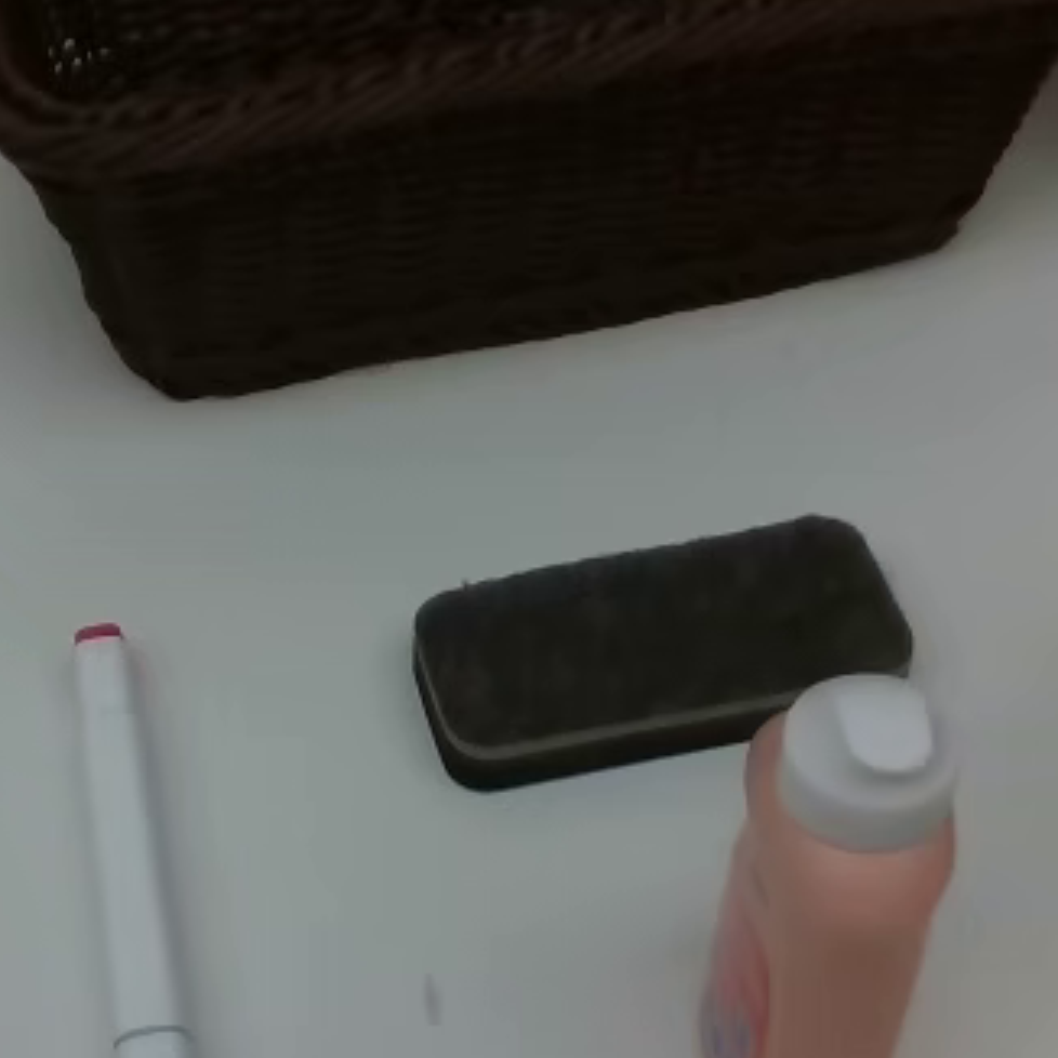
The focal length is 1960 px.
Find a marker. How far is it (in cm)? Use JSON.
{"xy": [154, 1040], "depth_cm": 40.0}
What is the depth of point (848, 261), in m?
0.546
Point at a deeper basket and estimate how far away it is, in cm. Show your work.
Position in the image: (290, 199)
Opposite edges: (37, 193), (978, 193)
Size in the image = 978 − 37 = 941 px
Real size ≈ 25.2 cm
Depth = focal length × real size ÷ size in the image = 1960 × 25.2 ÷ 941 = 52.5 cm
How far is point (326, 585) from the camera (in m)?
0.494
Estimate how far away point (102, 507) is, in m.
0.515
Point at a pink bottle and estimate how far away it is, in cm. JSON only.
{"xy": [845, 855], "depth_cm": 32.5}
